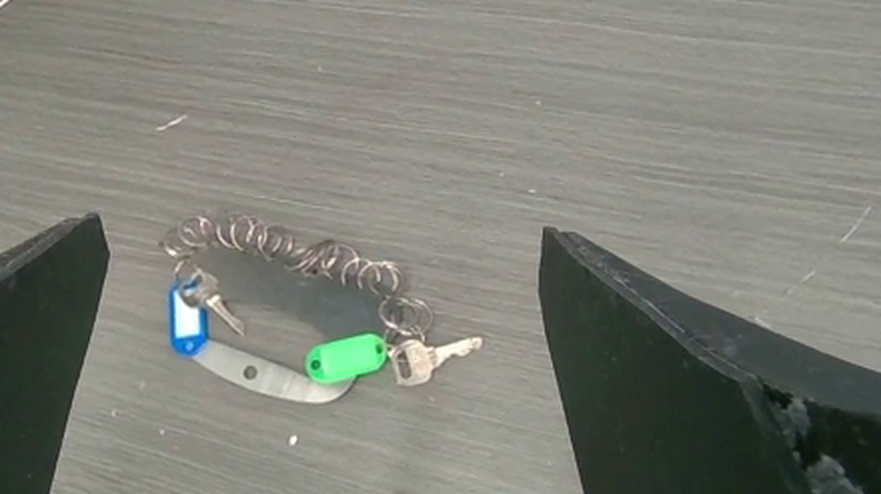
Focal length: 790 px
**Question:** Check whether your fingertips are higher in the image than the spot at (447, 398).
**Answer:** Yes.

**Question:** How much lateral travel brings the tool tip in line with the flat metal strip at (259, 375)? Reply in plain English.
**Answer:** The sideways correction needed to align the end effector with the flat metal strip at (259, 375) is 0.040 meters left.

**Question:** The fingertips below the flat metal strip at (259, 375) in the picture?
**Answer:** No.

